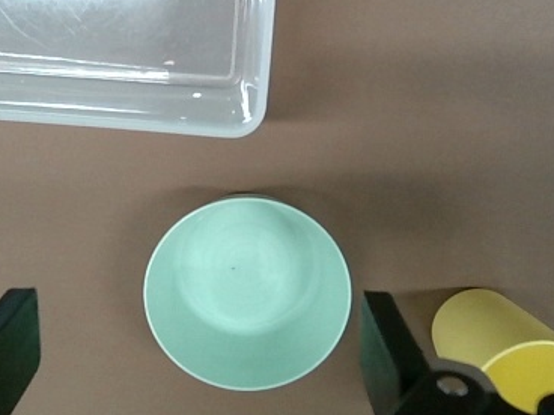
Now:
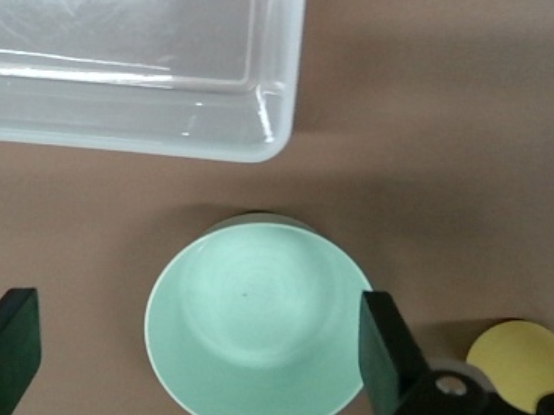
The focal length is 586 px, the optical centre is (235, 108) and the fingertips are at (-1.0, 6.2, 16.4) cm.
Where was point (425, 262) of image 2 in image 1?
[394, 237]
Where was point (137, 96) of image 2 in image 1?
[136, 90]
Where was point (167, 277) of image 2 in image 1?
[164, 248]
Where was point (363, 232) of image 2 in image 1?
[338, 211]
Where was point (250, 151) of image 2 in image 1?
[232, 128]
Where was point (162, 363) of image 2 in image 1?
[160, 329]
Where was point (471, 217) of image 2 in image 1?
[436, 201]
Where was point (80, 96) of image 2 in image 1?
[86, 90]
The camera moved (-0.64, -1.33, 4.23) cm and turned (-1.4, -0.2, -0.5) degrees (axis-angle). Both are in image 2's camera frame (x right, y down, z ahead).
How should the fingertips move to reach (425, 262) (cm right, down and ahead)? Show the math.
In image 1: (394, 237)
Lens distortion: small
Corrected for the turn = (394, 237) rotated by (1.4, 0.2, 0.5) degrees = (394, 224)
Disparity in y = 224 - 262 = -38 px
Pixels from centre = 224 - 108 = 116 px
Depth = (focal length * move down - pixels from centre * move ahead) / disparity = (586 * (-1.33) - 116 * 4.23) / (-38) = (-779.38 - 490.68) / (-38) = -1270.06 / (-38) = 33.4 cm
Right of the camera = (x - centre x) * depth / focal length = (425 - 235) * 33.4 / 586 = 10.8 cm
Down from the camera = (y - centre y) * depth / focal length = (262 - 108) * 33.4 / 586 = 8.8 cm
From the fingertips = (right, down, depth) - fingertips = (10.8, 8.8, 33.4) - (-1.0, 6.2, 16.4) = (11.8, 2.6, 17.0) cm
Between the fingers? no
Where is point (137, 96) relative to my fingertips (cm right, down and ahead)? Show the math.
In image 1: (136, 90)
Lens distortion: small
Corrected for the turn = (136, 90) rotated by (1.4, 0.2, 0.5) degrees = (138, 75)
Disparity in y = 75 - 96 = -21 px
Pixels from centre = 75 - 108 = -33 px
Depth = (focal length * move down - pixels from centre * move ahead) / disparity = (586 * (-1.33) - (-33) * 4.23) / (-21) = (-779.38 - (-139.59)) / (-21) = -639.79 / (-21) = 30.5 cm
Right of the camera = (x - centre x) * depth / focal length = (137 - 235) * 30.5 / 586 = -5.1 cm
Down from the camera = (y - centre y) * depth / focal length = (96 - 108) * 30.5 / 586 = -0.6 cm
From the fingertips = (right, down, depth) - fingertips = (-5.1, -0.6, 30.5) - (-1.0, 6.2, 16.4) = (-4.1, -6.8, 14.1) cm
Between the fingers? no
